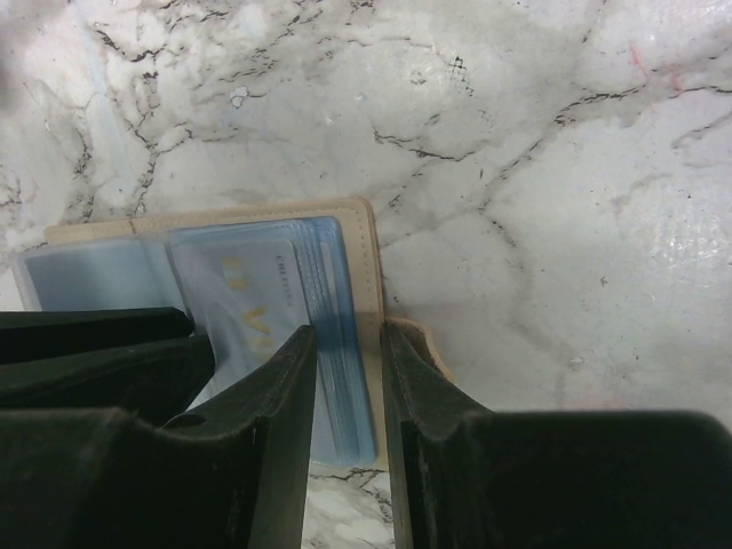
Looking through the camera, the point at (708,336) is about 11.7 centimeters away.
The distance from the camera to the point at (120,364) comes out to 13.4 centimeters.
The distance between the lens and the point at (275,280) is 15.4 centimeters.
Looking at the point at (294,96) and the point at (4,176), what sits nearer the lens is the point at (294,96).
